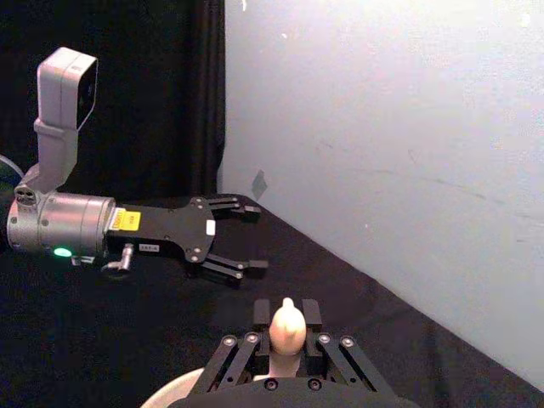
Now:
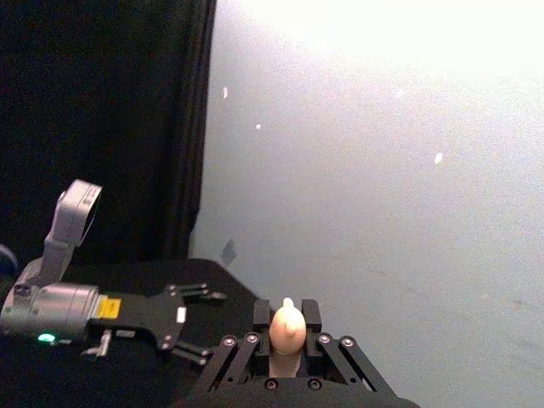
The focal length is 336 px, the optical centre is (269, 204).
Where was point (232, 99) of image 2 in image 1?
[252, 9]
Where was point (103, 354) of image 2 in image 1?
[124, 267]
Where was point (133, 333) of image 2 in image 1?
[157, 247]
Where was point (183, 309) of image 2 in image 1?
[212, 222]
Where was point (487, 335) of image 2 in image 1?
out of view
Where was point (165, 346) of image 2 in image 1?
[194, 259]
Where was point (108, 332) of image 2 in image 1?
[129, 246]
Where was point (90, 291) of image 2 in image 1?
[104, 202]
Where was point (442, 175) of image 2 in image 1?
[533, 43]
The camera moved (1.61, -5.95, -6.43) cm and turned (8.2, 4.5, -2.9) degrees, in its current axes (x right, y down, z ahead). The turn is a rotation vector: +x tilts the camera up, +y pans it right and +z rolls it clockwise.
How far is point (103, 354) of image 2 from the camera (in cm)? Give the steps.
Match in image 1: (124, 267)
Lens distortion: small
Corrected for the turn = (124, 267) rotated by (-8.2, -4.5, 2.9) degrees = (81, 313)
Shift in y = 313 - 354 = -41 px
Pixels from centre = 313 - 204 = 109 px
Depth = (focal length * move down - pixels from centre * move ahead) / shift = (336 * (-5.95) - 109 * (-6.43)) / (-41) = (-1999.2 - (-700.87)) / (-41) = -1298.33 / (-41) = 31.7 cm
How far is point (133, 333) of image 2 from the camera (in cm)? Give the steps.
Match in image 1: (157, 247)
Lens distortion: small
Corrected for the turn = (157, 247) rotated by (-8.2, -4.5, 2.9) degrees = (120, 292)
Shift in y = 292 - 333 = -41 px
Pixels from centre = 292 - 204 = 88 px
Depth = (focal length * move down - pixels from centre * move ahead) / shift = (336 * (-5.95) - 88 * (-6.43)) / (-41) = (-1999.2 - (-565.84)) / (-41) = -1433.36 / (-41) = 35.0 cm
